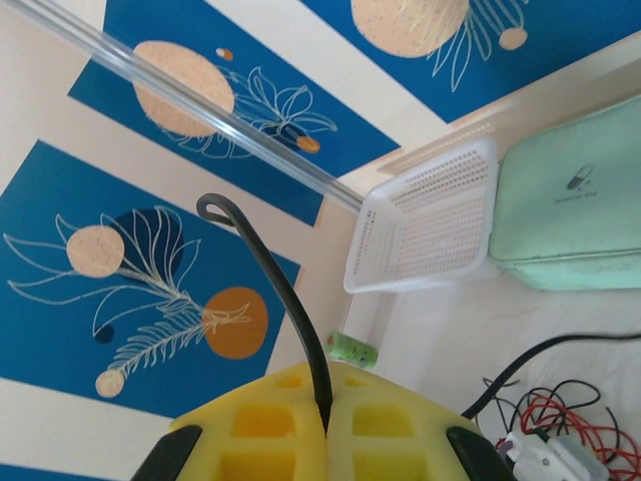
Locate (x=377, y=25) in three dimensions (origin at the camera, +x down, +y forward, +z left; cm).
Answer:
(-33.0, 60.0, -9.0)

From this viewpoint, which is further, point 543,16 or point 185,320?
point 185,320

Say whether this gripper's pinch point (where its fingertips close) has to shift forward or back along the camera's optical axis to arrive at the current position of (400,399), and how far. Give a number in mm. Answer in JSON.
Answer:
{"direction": "back", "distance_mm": 22}

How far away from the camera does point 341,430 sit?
0.062 metres

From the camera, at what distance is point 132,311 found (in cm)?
78.6

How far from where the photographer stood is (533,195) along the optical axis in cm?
56.4

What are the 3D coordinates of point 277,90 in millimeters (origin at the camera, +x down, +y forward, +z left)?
(-308, 807, 83)

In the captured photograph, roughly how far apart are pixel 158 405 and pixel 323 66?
0.728 m

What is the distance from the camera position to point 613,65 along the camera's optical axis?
0.547 m

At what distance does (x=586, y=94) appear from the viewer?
60.1cm

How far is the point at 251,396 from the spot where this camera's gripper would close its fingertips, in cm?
2.5

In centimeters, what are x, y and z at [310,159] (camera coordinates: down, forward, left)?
(-20.7, 101.3, 1.9)

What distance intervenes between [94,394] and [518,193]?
81.7 centimetres

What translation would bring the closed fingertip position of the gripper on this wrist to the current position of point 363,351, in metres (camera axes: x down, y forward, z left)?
(0.192, 0.709, -0.089)

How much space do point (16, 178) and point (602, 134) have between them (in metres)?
0.959

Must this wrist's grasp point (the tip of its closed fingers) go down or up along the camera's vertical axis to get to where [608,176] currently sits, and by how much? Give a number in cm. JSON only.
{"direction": "up", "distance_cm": 11.3}

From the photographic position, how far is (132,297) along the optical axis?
790mm

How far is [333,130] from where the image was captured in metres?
0.875

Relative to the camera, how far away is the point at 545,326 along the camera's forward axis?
0.561m

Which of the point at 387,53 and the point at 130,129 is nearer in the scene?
the point at 387,53

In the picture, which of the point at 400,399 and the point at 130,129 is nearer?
the point at 400,399

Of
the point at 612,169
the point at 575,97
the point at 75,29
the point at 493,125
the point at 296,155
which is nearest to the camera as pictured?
the point at 612,169

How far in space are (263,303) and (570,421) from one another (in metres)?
0.640

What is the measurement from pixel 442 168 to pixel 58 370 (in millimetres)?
814

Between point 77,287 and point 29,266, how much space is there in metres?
0.087

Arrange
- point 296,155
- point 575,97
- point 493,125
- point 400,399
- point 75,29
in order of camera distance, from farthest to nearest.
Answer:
point 296,155 > point 75,29 > point 493,125 > point 575,97 > point 400,399

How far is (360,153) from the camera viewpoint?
0.926 m
